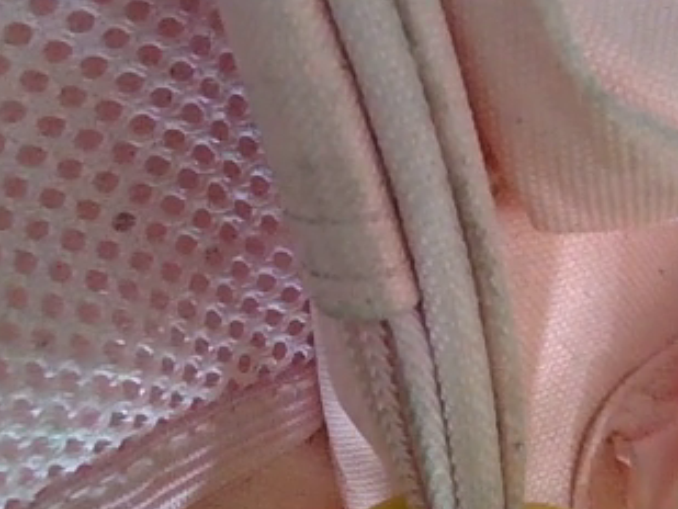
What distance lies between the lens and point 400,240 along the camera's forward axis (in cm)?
7.2

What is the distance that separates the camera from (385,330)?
0.240 ft

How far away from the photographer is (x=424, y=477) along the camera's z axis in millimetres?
75

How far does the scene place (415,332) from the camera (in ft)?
0.24

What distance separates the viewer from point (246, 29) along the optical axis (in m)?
0.07

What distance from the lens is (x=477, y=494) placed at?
0.07 m

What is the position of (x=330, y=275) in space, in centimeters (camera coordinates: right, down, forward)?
(-0.1, 0.2, 7.3)

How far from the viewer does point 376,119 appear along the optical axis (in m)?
0.07

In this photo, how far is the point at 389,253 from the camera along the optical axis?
0.233 ft

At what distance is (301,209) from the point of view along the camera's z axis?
0.238 ft
